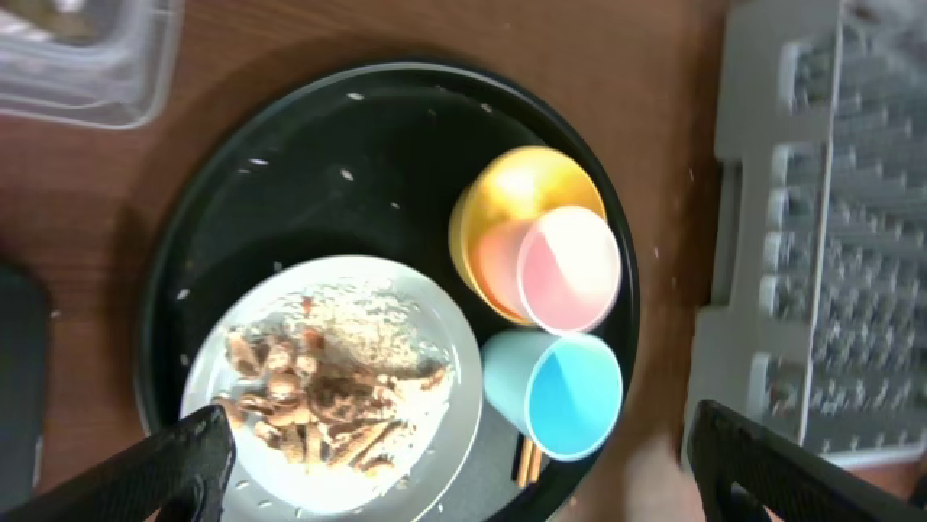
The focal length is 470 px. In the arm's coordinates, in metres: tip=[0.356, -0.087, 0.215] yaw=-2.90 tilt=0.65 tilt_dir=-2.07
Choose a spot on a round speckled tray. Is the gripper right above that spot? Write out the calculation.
Round speckled tray: at (339, 174)
Going straight down, the gripper lands at: (302, 316)
Offset right in the image ≈ 0.022 m
Offset up in the image ≈ 0.091 m
Image right, in the arm's axes = (cos(yaw), sin(yaw)) = (cos(-2.90), sin(-2.90)) = (-0.971, -0.239)
Image up, in the arm's axes = (-sin(yaw), cos(yaw)) = (0.239, -0.971)
Move = offset right × image right + offset up × image up = 0.022 × (-0.971, -0.239) + 0.091 × (0.239, -0.971) = (0.000, -0.094) m
Goal = tip + move = (0.356, -0.087) + (0.000, -0.094) = (0.356, -0.181) m
Distance to move = √(0.000² + (-0.094)²) = 0.094 m
Lined up (within 0.02 m)? 0.094 ≥ 0.02, so no
